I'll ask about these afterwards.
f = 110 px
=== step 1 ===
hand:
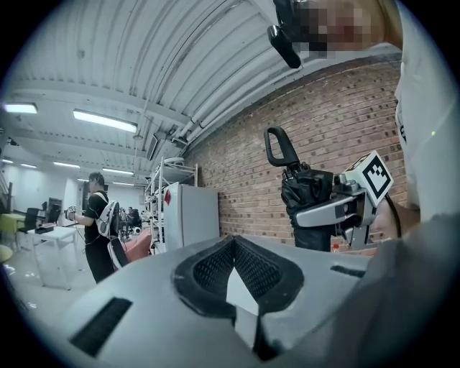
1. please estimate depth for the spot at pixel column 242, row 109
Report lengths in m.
Around 1.37m.
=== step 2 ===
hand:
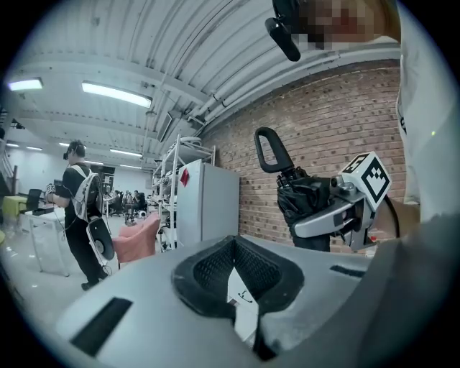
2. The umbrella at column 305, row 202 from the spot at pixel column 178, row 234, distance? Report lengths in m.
Roughly 1.33m in a straight line.
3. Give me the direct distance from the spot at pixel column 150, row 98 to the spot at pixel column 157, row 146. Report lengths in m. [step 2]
Around 2.77m, point to point.
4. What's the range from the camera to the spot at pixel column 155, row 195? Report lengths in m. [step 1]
About 1.49m from the camera.
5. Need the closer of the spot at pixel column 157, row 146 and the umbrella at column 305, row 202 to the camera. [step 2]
The umbrella at column 305, row 202 is closer.
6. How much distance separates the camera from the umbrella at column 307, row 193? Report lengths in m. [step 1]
Somewhere near 0.17m.
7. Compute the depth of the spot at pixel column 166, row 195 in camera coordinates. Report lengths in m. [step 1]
Roughly 1.15m.
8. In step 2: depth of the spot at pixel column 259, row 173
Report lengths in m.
Maybe 1.19m.
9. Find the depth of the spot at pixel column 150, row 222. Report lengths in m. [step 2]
I'd say 1.22m.
